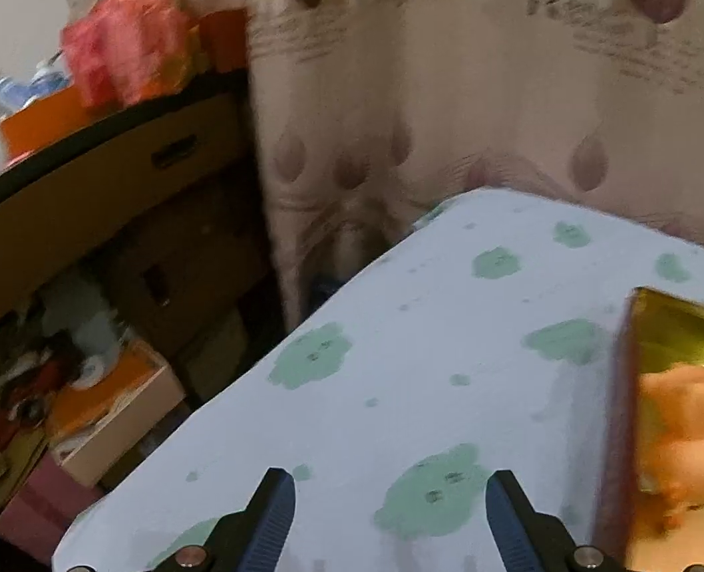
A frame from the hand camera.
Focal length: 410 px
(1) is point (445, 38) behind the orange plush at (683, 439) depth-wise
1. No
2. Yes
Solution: 2. Yes
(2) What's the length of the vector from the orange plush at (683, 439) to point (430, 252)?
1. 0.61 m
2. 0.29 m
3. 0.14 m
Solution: 2. 0.29 m
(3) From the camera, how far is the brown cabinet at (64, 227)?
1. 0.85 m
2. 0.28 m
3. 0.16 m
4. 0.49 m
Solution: 4. 0.49 m
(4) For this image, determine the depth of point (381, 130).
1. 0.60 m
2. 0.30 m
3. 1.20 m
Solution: 1. 0.60 m
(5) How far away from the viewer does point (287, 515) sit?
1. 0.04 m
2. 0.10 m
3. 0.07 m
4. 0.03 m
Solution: 2. 0.10 m
